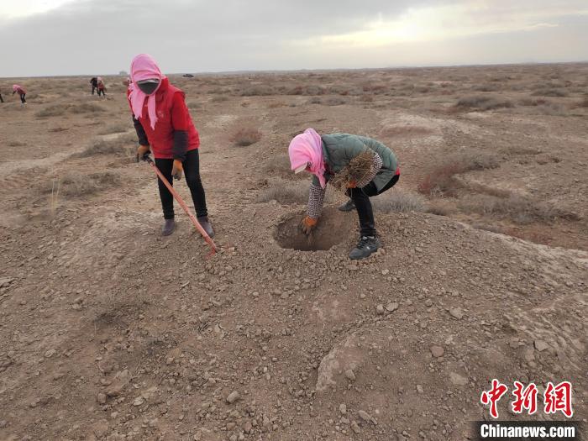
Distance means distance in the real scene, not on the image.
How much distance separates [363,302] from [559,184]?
16.1 feet

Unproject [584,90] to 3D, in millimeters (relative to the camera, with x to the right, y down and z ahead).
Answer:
(15375, -6898, 18859)

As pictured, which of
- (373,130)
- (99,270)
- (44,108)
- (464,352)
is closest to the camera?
(464,352)

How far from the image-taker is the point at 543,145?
7809 millimetres

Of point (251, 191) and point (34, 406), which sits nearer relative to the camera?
point (34, 406)

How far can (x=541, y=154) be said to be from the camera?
7.01 m

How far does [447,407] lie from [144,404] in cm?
190

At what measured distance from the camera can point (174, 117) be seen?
312 centimetres

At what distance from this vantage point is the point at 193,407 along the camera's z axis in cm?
227

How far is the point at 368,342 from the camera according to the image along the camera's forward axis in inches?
93.5

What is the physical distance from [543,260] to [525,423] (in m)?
1.55

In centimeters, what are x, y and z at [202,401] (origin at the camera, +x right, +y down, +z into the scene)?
(-59, 117, 231)

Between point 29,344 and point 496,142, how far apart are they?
8.97 metres

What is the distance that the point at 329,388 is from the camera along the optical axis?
7.32ft

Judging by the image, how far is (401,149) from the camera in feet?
26.5

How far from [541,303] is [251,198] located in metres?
4.09

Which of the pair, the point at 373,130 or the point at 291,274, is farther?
the point at 373,130

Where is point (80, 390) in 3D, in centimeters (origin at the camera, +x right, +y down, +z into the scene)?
(-149, 118, 248)

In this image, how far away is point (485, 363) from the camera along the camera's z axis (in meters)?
2.19

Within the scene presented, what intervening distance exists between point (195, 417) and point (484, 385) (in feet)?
5.79

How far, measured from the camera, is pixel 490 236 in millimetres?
3270

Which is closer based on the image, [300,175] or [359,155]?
[359,155]

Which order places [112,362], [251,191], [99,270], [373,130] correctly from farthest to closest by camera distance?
[373,130]
[251,191]
[99,270]
[112,362]
